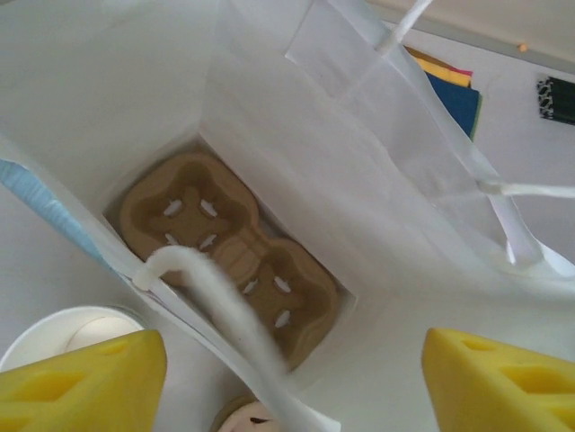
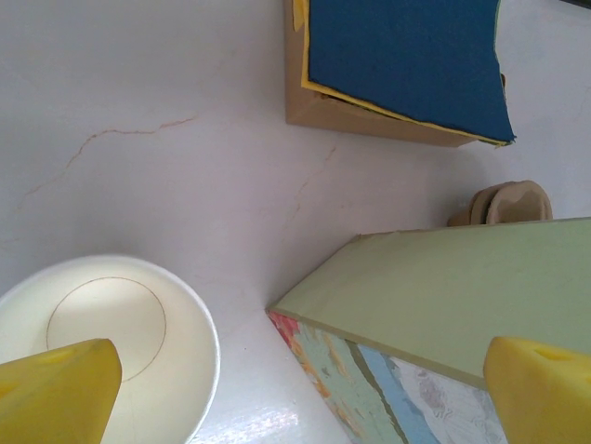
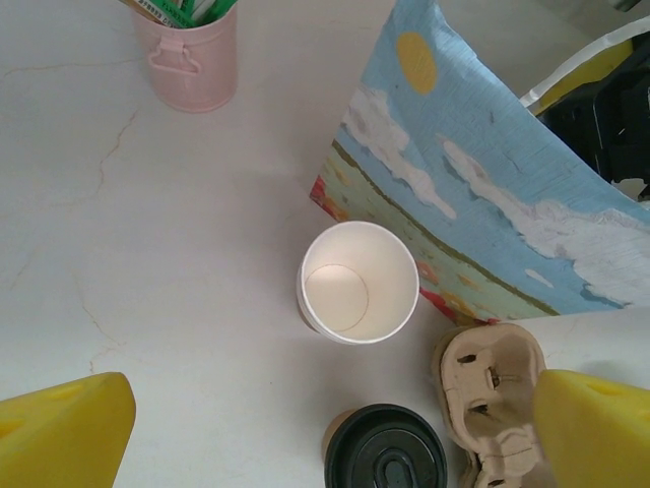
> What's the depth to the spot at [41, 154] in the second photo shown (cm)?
23.0
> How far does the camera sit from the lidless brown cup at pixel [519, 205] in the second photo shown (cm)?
36.2
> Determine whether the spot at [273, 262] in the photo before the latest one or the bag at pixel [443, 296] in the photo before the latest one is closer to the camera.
bag at pixel [443, 296] in the photo before the latest one
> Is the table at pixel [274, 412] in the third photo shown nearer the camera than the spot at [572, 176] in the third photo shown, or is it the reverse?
spot at [572, 176] in the third photo shown
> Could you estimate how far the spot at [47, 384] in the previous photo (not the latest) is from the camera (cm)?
7.0
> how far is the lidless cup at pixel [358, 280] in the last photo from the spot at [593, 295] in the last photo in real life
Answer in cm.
19.0
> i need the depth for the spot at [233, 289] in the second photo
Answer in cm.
27.7
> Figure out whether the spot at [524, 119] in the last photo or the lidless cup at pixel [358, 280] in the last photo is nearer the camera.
spot at [524, 119] in the last photo
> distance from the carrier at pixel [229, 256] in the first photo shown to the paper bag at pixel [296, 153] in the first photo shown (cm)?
12.0
